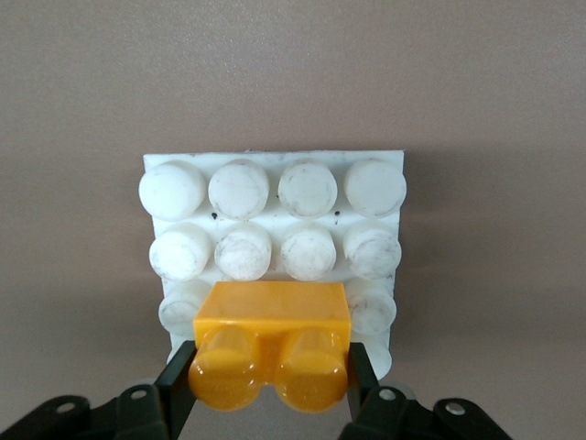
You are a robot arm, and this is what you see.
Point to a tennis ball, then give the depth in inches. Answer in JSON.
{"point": null, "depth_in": null}
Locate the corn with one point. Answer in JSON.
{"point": null}
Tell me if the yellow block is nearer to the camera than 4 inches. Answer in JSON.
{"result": false}
